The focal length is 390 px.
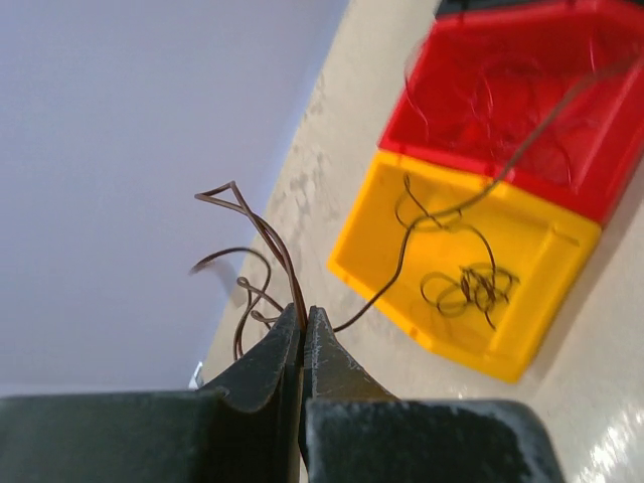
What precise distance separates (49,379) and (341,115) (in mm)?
632

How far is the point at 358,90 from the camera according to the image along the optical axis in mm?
539

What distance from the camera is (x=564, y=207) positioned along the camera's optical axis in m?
0.246

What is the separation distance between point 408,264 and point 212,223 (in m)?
0.405

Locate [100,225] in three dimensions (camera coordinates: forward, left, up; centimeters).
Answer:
(59.4, 34.9, 2.9)

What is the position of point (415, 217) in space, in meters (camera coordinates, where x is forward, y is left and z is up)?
(0.388, -0.086, 0.027)

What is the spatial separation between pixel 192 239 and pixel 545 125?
0.551 meters

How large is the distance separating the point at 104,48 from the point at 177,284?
0.374 meters

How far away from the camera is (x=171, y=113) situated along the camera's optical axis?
588 millimetres

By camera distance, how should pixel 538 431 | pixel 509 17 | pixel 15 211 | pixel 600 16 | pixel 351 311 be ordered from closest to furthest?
pixel 538 431 < pixel 600 16 < pixel 509 17 < pixel 351 311 < pixel 15 211

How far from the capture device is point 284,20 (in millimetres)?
618

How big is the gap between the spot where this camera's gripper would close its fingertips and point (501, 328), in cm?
17.3

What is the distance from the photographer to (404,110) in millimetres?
344

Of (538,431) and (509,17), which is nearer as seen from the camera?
(538,431)

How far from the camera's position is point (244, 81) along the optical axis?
62.1 centimetres

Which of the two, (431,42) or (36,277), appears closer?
(431,42)

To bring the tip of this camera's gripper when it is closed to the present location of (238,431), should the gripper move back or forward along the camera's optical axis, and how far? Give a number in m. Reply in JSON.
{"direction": "back", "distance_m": 0.103}

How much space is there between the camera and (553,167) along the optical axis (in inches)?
11.92

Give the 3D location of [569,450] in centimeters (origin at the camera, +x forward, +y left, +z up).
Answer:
(25.5, -15.8, -13.5)

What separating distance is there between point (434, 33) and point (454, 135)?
0.298 feet

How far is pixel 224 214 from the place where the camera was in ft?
2.241

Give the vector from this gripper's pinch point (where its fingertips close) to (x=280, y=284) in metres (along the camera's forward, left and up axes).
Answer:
(0.432, 0.063, -0.034)

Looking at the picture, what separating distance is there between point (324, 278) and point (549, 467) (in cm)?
47.2

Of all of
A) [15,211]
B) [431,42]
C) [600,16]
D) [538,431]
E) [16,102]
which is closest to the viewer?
[538,431]

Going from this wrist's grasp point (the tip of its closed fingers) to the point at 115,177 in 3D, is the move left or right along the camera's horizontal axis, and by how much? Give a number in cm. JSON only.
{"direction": "left", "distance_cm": 31.0}

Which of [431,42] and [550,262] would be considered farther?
[431,42]

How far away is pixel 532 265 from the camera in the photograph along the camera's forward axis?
0.256m
